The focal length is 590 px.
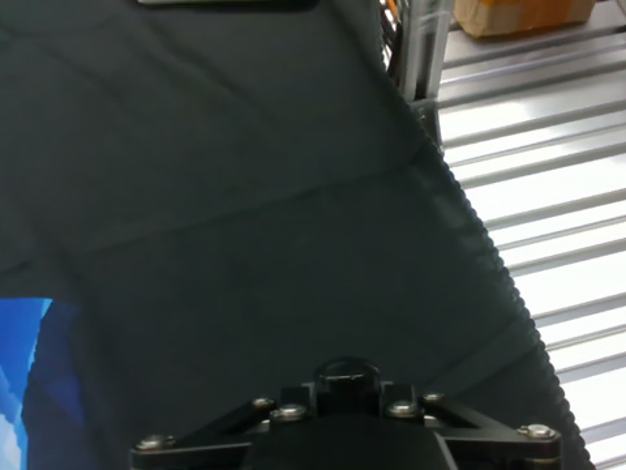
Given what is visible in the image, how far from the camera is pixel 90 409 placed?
0.403 metres

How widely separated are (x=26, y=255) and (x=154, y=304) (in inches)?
4.22

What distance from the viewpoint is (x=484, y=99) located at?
49.4 centimetres

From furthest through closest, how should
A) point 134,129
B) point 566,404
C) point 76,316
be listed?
1. point 134,129
2. point 76,316
3. point 566,404

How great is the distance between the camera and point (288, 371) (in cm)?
40.4

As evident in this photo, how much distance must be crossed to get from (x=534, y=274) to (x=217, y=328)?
0.760 feet

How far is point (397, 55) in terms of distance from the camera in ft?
1.415

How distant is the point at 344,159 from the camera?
0.473 m

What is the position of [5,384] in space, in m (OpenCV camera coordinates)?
(-0.205, 0.100, 0.415)

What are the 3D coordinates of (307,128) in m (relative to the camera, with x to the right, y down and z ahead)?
(-0.005, -0.088, 0.489)

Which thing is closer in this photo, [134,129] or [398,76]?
[398,76]

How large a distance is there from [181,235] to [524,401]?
0.893ft

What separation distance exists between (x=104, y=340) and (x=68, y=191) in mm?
129

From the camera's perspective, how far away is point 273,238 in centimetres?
44.8

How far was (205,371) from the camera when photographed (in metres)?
0.408

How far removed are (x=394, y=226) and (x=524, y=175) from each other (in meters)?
0.115

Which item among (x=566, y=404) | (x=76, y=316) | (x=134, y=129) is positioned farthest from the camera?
(x=134, y=129)

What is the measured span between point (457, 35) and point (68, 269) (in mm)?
379

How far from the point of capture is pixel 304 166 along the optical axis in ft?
1.553

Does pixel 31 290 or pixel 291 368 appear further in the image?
pixel 31 290

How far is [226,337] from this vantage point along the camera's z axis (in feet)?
1.370

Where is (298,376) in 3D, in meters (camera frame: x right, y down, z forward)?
(-0.010, 0.096, 0.402)

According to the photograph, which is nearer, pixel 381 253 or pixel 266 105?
pixel 381 253
